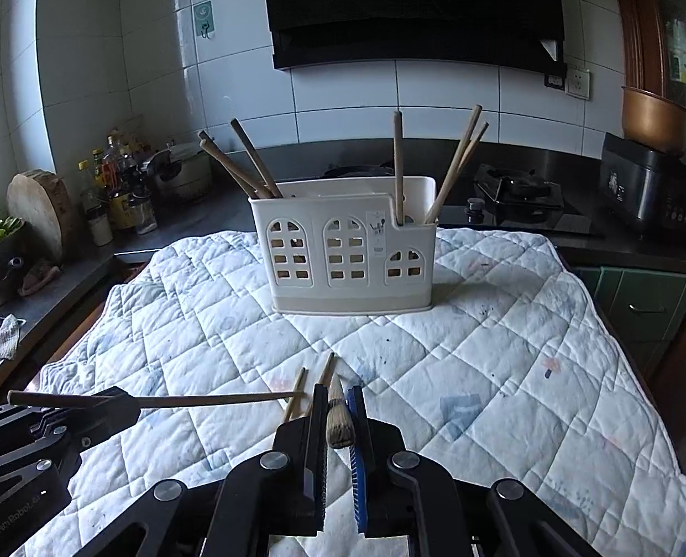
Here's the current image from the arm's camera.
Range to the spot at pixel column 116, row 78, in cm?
91.3 centimeters or so.
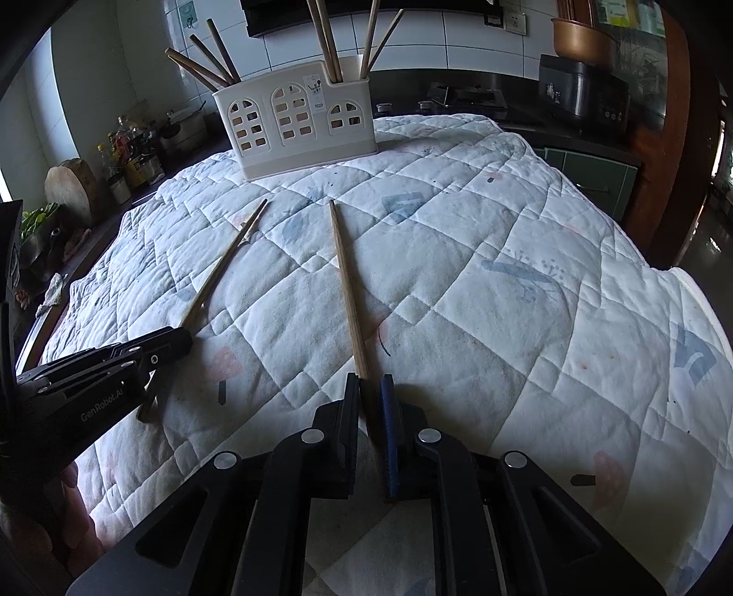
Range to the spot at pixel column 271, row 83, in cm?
23.6 centimeters or so.
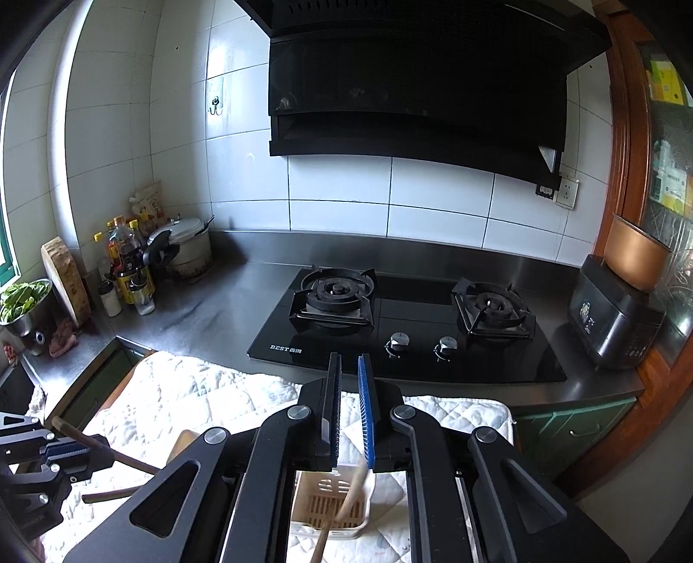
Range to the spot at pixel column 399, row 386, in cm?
48.5 centimeters or so.
